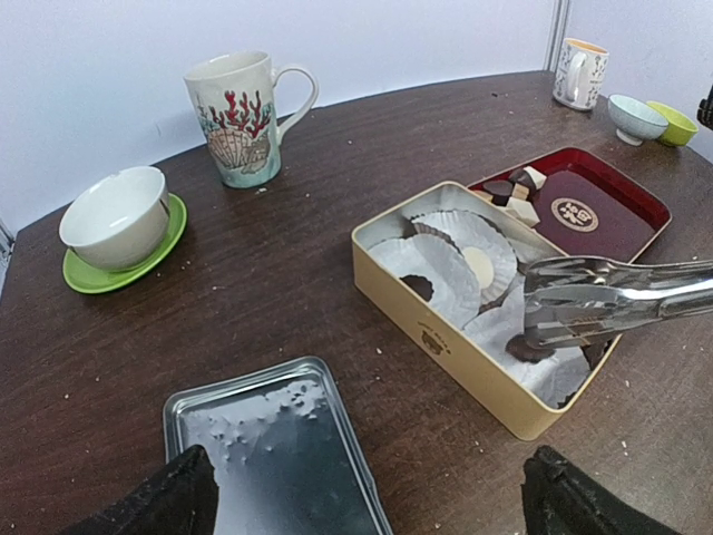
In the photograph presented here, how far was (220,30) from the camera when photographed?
0.416 metres

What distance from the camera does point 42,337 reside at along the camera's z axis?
0.885 ft

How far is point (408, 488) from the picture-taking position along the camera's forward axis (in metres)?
0.198

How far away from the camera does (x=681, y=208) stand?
0.377m

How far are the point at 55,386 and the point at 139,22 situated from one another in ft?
1.454

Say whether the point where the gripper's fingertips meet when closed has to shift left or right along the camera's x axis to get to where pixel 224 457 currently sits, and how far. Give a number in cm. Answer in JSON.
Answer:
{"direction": "left", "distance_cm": 9.2}

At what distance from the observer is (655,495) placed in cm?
17.3

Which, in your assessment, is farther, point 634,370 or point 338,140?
point 338,140

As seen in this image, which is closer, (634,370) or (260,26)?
(634,370)

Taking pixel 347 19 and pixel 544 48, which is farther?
pixel 544 48

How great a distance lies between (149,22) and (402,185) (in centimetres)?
40.3

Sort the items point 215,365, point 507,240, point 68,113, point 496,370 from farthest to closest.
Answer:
point 68,113 > point 507,240 > point 215,365 > point 496,370

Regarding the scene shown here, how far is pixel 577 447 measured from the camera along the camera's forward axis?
206mm

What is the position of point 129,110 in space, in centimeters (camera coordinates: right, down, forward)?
(-33.3, -23.7, 42.0)

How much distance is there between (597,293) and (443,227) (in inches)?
6.46

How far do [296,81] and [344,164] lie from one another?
0.216 m

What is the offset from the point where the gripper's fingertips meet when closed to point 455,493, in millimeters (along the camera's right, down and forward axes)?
(52, 75, 102)

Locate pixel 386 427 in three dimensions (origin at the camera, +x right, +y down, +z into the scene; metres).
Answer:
(0.013, 0.094, 0.226)

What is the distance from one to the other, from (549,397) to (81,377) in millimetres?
359

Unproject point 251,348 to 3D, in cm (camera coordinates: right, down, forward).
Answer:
(-8.6, 5.1, 26.7)

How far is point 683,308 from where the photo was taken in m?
0.160

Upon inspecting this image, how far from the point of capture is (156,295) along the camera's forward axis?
30.2 centimetres

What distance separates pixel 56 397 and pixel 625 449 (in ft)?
1.450

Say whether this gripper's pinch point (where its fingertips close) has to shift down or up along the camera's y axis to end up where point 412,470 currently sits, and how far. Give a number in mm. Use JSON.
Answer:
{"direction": "down", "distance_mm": 63}

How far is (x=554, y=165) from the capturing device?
1.368 feet

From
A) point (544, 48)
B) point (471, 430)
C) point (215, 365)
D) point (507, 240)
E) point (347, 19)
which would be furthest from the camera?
point (544, 48)

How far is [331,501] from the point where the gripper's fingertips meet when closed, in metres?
0.129
